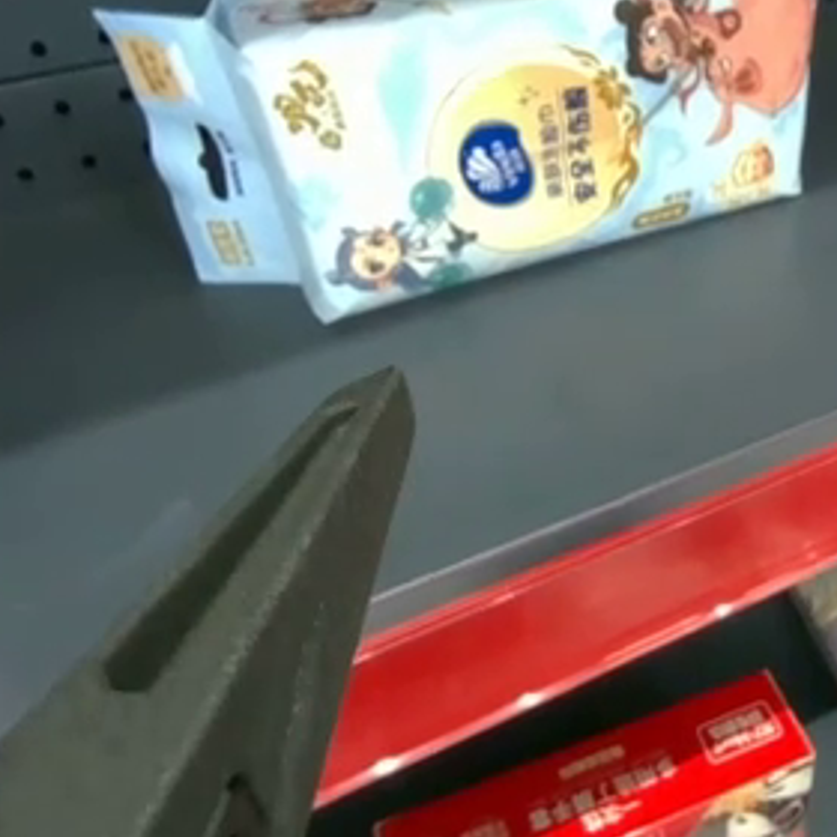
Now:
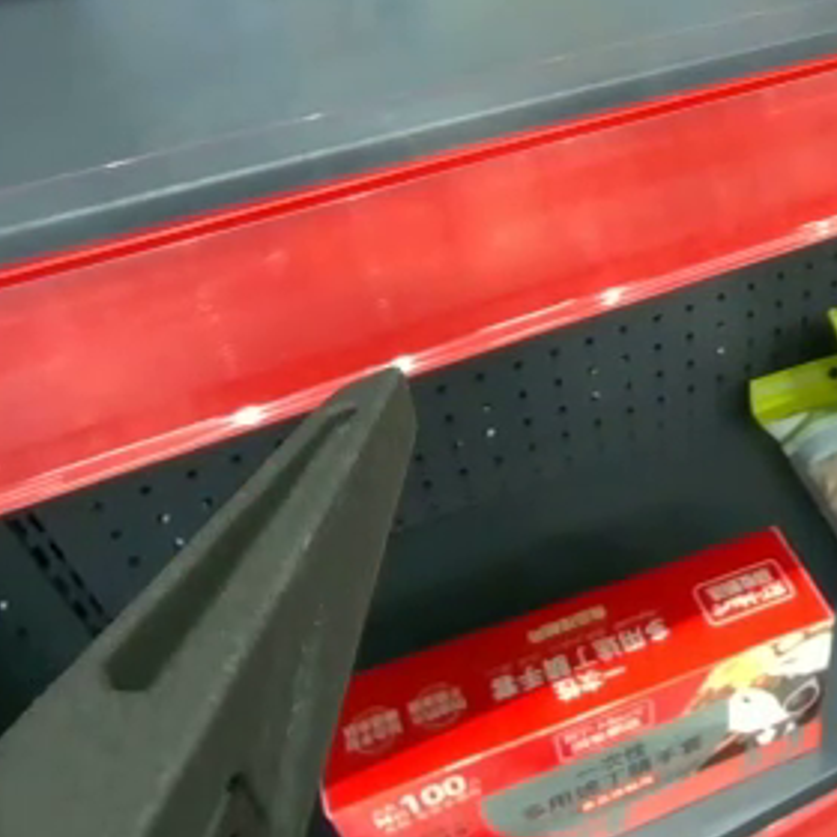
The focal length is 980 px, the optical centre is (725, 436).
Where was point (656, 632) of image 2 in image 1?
[665, 769]
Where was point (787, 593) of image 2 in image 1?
[776, 732]
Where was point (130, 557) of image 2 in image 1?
hidden
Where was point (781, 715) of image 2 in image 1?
[771, 829]
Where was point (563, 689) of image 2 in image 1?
[589, 821]
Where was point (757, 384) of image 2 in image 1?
hidden
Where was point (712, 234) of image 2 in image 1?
[713, 594]
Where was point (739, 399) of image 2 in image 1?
hidden
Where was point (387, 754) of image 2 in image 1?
out of view
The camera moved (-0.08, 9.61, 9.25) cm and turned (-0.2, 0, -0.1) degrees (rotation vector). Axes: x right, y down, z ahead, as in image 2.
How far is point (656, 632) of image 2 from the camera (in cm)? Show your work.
Same point in image 1: (665, 769)
Lens distortion: small
Without the rotation = (665, 769) rotated by (0.2, 0, 0.1) degrees = (664, 765)
Shift in y = 765 − 632 = 133 px
Pixels from centre = 765 − 436 = 329 px
Depth = (focal length × move down − pixels from centre × move ahead) ÷ shift = (980 × 9.61 − 329 × 9.25) ÷ 133 = (9417.8 − 3043.25) ÷ 133 = 6374.55 ÷ 133 = 47.9 cm
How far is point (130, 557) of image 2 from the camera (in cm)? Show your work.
Same point in image 1: hidden, so can't triangulate
Estimated depth ≈ 61.0 cm
